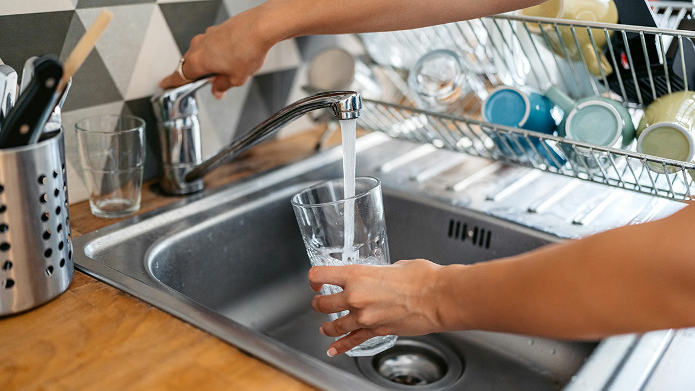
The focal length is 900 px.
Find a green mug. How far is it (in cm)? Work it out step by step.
Position in the image: (593, 119)
Endpoints: (546, 95), (634, 135)
Apparent size = √((634 - 546)² + (135 - 95)²) = 97 px
Actual size ≈ 9.1 cm
Depth = focal length × actual size / apparent size = 900 × 9.1 / 97 = 84.4 cm
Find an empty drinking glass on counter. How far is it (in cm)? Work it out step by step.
Position in the image: (111, 163)
Endpoints: (109, 115), (116, 217)
Apparent size = √((116 - 109)² + (217 - 115)²) = 102 px
Actual size ≈ 10.0 cm
Depth = focal length × actual size / apparent size = 900 × 10.0 / 102 = 88.2 cm
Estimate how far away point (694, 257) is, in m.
0.586
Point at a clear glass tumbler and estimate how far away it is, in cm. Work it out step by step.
Position in the image: (334, 231)
Endpoints: (332, 179), (374, 353)
Apparent size = √((374 - 332)² + (353 - 179)²) = 179 px
Actual size ≈ 15.8 cm
Depth = focal length × actual size / apparent size = 900 × 15.8 / 179 = 79.4 cm
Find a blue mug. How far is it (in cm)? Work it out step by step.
Position in the image: (523, 118)
Endpoints: (493, 90), (565, 162)
Apparent size = √((565 - 493)² + (162 - 90)²) = 102 px
Actual size ≈ 10.2 cm
Depth = focal length × actual size / apparent size = 900 × 10.2 / 102 = 90.0 cm
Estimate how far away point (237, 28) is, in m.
0.857
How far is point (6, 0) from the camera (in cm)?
82.5
